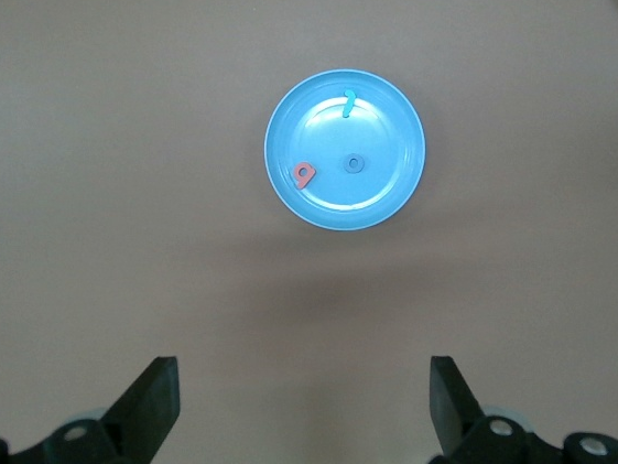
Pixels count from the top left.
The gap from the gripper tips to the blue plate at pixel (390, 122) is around 41.2 cm.
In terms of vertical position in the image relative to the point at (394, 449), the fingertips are further up.
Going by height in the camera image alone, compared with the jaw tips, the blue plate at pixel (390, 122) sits higher.
